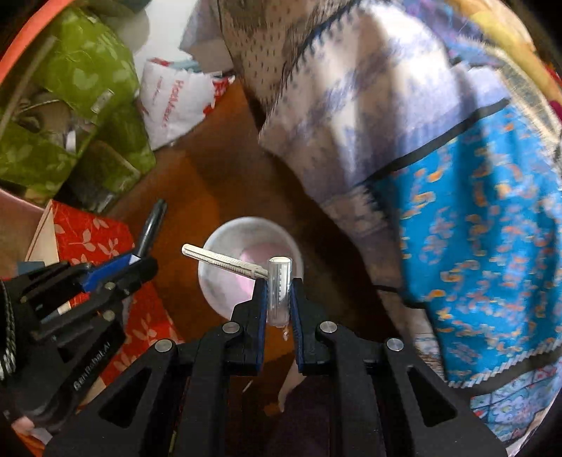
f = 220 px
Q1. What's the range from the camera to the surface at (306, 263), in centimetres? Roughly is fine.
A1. 54 cm

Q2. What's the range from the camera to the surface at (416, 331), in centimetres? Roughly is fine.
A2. 16 cm

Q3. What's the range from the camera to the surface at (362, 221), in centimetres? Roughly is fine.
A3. 19 cm

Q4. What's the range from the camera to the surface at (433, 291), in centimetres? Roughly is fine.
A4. 13 cm

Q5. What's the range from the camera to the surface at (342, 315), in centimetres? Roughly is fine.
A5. 50 cm

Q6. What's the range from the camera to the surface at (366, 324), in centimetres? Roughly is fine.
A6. 49 cm

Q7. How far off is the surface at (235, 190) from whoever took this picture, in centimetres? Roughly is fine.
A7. 60 cm

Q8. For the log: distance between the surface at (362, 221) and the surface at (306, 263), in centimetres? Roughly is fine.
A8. 36 cm

